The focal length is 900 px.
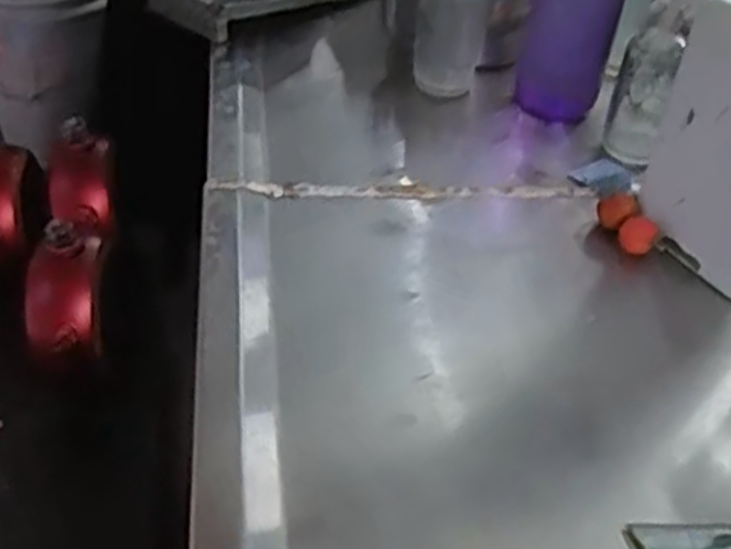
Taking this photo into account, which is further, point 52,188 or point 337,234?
point 52,188

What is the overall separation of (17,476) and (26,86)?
1.14 meters

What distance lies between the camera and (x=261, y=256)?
0.63 m

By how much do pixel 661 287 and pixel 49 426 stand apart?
1.717 feet

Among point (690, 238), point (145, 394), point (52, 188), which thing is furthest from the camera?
point (52, 188)

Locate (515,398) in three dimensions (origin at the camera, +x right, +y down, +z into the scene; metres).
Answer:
(0.115, 0.095, 0.676)

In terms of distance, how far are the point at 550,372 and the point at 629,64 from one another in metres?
0.25

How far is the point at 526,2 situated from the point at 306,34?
0.676ft

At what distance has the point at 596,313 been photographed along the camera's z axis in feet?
2.15

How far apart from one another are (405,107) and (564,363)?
0.27 metres

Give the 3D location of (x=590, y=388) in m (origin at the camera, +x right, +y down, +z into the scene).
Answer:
(0.165, 0.084, 0.648)

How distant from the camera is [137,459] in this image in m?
0.74

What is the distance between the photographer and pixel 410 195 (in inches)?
26.19

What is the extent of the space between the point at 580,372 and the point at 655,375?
0.06m

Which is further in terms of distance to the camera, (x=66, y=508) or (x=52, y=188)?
(x=52, y=188)

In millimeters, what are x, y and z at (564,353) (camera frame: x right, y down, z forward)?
(150, 59, 664)

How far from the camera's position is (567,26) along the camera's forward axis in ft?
2.43

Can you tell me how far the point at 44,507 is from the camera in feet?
2.38

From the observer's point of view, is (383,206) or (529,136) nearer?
(383,206)

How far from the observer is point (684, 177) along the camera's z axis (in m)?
0.60

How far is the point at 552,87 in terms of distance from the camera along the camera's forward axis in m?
0.77

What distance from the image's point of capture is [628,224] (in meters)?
0.64

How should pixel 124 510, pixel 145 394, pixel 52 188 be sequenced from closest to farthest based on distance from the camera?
pixel 124 510 → pixel 145 394 → pixel 52 188
